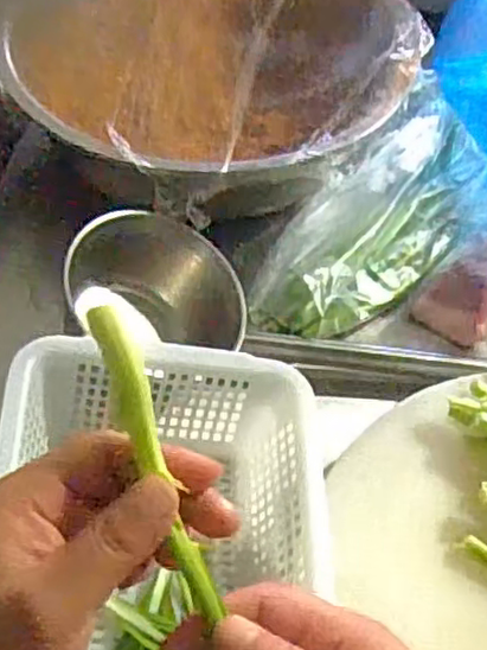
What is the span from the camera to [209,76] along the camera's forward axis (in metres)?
0.829

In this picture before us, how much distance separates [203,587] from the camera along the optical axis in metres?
0.277

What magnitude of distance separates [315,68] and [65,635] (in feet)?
2.040

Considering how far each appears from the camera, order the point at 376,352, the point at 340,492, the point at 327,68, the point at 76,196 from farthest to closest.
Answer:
the point at 76,196 → the point at 327,68 → the point at 376,352 → the point at 340,492

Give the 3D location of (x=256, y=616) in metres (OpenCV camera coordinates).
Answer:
(0.005, 0.107, 0.286)

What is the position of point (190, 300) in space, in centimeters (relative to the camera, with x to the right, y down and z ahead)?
(-4.8, -2.1, 69.7)

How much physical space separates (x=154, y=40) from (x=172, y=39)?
0.019m

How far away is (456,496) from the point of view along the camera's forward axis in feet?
1.885

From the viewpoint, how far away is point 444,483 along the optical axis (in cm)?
57.9

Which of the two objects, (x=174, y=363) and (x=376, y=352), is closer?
(x=174, y=363)

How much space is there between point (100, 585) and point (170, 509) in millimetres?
34

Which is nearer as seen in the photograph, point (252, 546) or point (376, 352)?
point (252, 546)

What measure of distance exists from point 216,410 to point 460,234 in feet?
1.064

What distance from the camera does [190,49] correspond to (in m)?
0.826

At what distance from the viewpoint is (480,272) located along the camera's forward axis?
0.719 metres

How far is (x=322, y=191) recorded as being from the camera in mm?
723

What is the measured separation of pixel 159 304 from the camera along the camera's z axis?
2.298ft

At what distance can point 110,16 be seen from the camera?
2.648 feet

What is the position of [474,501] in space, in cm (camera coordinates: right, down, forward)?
(16.9, 12.9, 57.3)

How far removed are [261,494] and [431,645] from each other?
16.3 centimetres

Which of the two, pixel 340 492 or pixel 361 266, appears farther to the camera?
pixel 361 266

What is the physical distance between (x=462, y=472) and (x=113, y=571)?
383 mm

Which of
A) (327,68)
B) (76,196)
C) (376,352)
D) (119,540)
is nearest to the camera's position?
(119,540)
